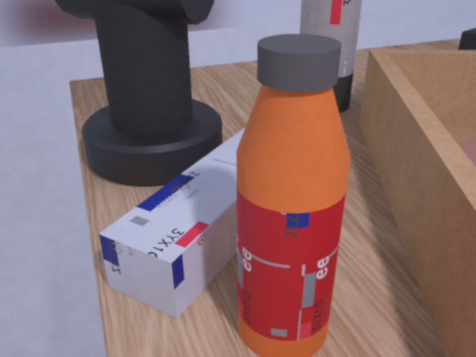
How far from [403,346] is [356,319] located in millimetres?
26

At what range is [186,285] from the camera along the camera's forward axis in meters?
0.238

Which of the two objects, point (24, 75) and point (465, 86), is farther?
point (24, 75)

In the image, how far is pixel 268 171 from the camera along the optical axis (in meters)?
0.167

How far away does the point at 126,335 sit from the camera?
22.9 cm

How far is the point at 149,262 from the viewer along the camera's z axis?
0.747 ft

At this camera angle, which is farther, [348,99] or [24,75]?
[24,75]

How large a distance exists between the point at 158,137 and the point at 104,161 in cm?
4.6

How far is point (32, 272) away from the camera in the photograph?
150.1 centimetres

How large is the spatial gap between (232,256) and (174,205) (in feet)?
0.168

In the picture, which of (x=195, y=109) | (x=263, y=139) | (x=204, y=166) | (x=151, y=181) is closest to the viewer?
(x=263, y=139)

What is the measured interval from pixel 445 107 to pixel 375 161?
0.110 meters

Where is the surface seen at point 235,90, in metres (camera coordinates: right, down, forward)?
(-0.003, -0.107, 0.552)

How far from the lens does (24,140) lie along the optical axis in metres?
2.388

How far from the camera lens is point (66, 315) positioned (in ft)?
4.386

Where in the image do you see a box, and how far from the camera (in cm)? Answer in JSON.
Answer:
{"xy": [177, 235], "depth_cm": 23.7}

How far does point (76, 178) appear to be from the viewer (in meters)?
2.038

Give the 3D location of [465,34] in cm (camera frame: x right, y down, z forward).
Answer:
(25.8, -16.3, 51.3)
